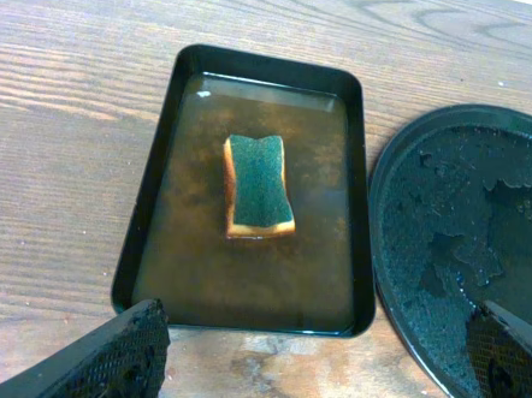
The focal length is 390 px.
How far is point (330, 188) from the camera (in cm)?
37.9
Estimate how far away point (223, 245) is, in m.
0.326
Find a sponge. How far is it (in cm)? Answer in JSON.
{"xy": [260, 215], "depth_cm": 31.7}
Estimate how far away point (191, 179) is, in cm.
34.9
